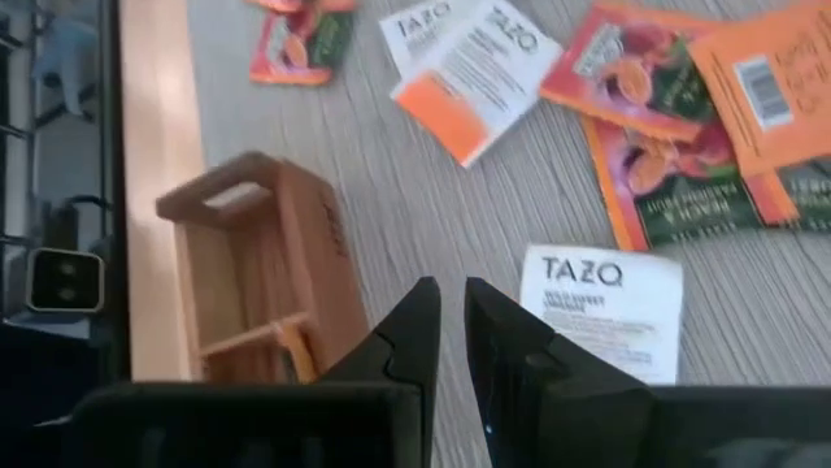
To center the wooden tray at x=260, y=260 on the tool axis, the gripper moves 10.5cm left and 5.1cm down.
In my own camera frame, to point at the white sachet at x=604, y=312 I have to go down.
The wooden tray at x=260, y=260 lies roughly 18.3cm from the fingertips.
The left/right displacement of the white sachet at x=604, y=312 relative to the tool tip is 7.6cm right.
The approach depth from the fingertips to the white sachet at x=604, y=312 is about 6.9cm.
